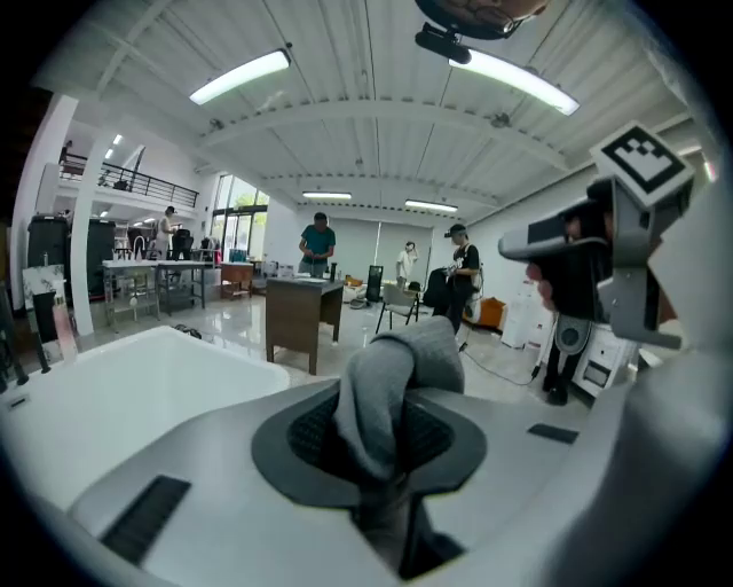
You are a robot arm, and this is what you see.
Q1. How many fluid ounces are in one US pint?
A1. 16 fluid ounces

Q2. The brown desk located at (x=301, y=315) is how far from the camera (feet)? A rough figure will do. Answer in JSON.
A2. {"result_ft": 4}

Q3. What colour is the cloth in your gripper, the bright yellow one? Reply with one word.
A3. Grey

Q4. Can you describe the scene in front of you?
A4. I'm in a large, bright indoor space with white walls, a ribbed ceiling with long lights, and a shiny floor. Several people are standing around the room among desks, chairs and equipment. Close to me there is a bunched-up piece of fabric at my gripper and a white basin to the left.

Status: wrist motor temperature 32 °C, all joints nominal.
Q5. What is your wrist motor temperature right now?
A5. 32 °C

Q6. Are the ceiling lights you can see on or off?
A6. The ceiling lights are on.

